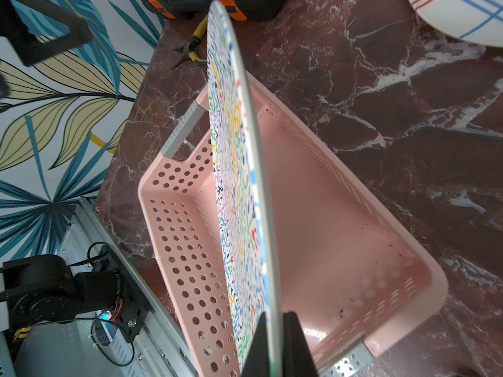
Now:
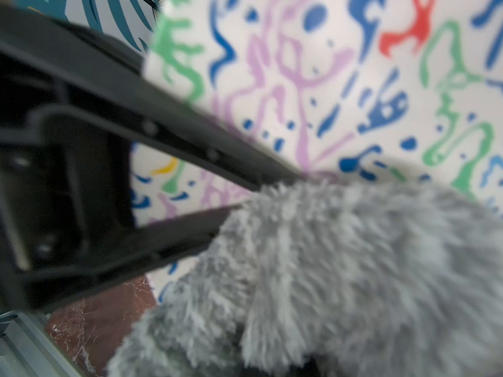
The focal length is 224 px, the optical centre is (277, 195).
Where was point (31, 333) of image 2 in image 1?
[86, 212]
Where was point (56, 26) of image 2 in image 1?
moved
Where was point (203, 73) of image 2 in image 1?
out of view
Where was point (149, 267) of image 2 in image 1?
moved
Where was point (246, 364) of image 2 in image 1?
moved
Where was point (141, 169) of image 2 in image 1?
out of view
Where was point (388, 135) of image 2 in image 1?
out of view
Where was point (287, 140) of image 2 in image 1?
out of view
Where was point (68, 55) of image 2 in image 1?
out of view
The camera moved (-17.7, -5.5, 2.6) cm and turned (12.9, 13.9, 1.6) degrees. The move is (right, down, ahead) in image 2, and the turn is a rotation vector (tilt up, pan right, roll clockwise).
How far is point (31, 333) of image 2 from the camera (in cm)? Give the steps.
In image 1: (86, 212)
Lens distortion: small, but non-square pixels can throw off triangulation
Estimated depth ~ 38.4 cm
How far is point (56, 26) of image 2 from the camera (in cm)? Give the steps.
In image 1: it moved, so can't triangulate
Estimated depth ~ 4.7 cm
